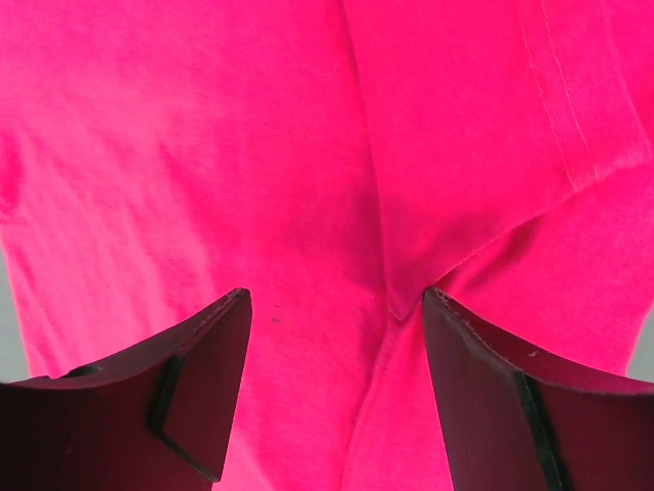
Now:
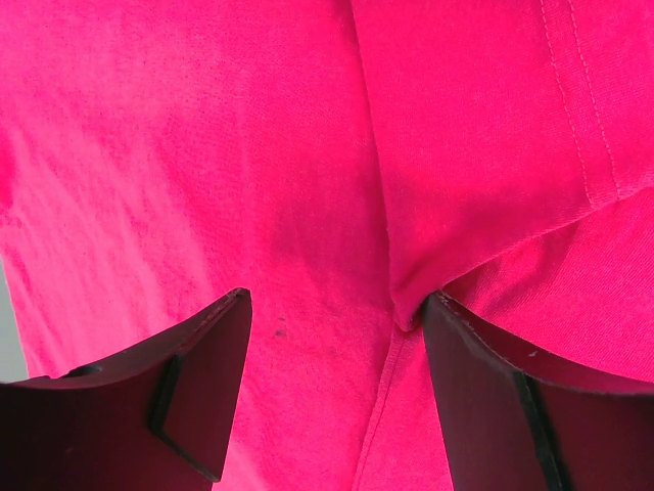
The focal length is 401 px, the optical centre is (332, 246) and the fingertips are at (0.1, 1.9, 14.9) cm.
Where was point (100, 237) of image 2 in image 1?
[104, 234]
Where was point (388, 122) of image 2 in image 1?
[382, 119]
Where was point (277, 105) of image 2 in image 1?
[273, 107]
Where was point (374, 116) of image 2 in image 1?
[369, 115]
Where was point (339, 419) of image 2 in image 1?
[332, 401]
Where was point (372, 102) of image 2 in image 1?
[367, 101]
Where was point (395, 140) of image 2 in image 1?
[389, 136]
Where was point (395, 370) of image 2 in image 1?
[389, 357]
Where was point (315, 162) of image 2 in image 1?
[309, 158]
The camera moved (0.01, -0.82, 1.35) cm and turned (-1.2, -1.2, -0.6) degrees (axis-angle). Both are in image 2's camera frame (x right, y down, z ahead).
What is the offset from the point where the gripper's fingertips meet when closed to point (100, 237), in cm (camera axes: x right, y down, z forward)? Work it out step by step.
Same point in image 1: (104, 234)
Lens distortion: small
Corrected for the turn = (104, 234) rotated by (1.2, 1.2, 0.6) degrees = (115, 223)
Disparity in x = 115 - 100 = 15 px
Pixels from centre = 115 - 332 = -217 px
Depth = (focal length · move right - pixels from centre · move ahead) / disparity = (401 · 0.01 - (-217) · 1.35) / 15 = (4.01 - (-292.95)) / 15 = 296.96 / 15 = 19.8 cm
Right of the camera ≈ -11.6 cm
Down from the camera ≈ -0.4 cm
From the fingertips = (right, down, depth) - fingertips = (-11.6, -0.4, 19.8) - (0.1, 1.9, 14.9) = (-11.7, -2.3, 4.9) cm
Between the fingers? no
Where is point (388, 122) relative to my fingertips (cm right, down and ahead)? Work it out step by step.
Same point in image 1: (382, 119)
Lens distortion: small
Corrected for the turn = (382, 119) rotated by (1.2, 1.2, 0.6) degrees = (392, 110)
Disparity in y = 110 - 122 = -12 px
Pixels from centre = 110 - 246 = -136 px
Depth = (focal length · move down - pixels from centre · move ahead) / disparity = (401 · (-0.82) - (-136) · 1.35) / (-12) = (-328.82 - (-183.6)) / (-12) = -145.22 / (-12) = 12.1 cm
Right of the camera = (x - centre x) · depth / focal length = (388 - 332) · 12.1 / 401 = 1.7 cm
Down from the camera = (y - centre y) · depth / focal length = (122 - 246) · 12.1 / 401 = -3.7 cm
From the fingertips = (right, down, depth) - fingertips = (1.7, -3.7, 12.1) - (0.1, 1.9, 14.9) = (1.6, -5.6, -2.8) cm
Between the fingers? no
